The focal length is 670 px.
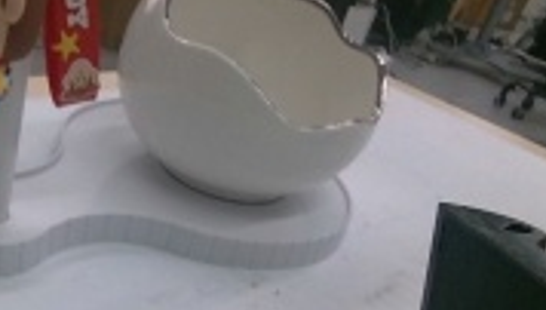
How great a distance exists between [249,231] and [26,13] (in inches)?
6.39

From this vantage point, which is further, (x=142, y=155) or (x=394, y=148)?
(x=394, y=148)

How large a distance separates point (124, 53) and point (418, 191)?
0.239m

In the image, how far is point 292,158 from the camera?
1.030 feet

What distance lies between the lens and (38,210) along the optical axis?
0.916ft

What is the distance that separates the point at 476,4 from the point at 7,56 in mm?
4313

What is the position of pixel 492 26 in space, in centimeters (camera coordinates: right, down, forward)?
(115.8, -68.4, 409.7)

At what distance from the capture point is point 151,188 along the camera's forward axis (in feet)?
1.082

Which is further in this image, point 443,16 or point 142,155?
point 443,16

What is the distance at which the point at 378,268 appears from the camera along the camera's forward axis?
36.2 centimetres

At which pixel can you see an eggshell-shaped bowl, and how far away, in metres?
(246, 87), 0.295 metres

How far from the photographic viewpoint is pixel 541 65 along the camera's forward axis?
378.7 cm

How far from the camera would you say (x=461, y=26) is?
4246 millimetres

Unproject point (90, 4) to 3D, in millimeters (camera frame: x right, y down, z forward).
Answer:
(-65, -53, 236)

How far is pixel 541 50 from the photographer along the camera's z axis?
3722 millimetres

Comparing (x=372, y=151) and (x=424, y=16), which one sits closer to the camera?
(x=372, y=151)

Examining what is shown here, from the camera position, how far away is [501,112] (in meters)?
3.434

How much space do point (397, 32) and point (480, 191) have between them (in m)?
3.564
